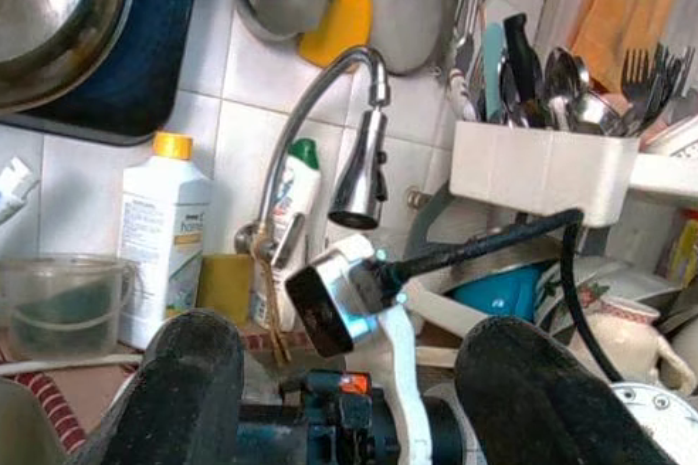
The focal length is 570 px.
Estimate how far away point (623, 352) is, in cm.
62.3
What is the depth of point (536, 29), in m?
0.972
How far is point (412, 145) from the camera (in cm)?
89.3
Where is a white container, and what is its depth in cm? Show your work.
Location: (165, 190)
Edges: (119, 237), (202, 244)
Size in the image = √((202 - 119)² + (244 - 237)²) = 83 px
Physical size ≈ 8.7 cm
Depth = focal length × physical size / size in the image = 570 × 8.7 / 83 = 59.7 cm
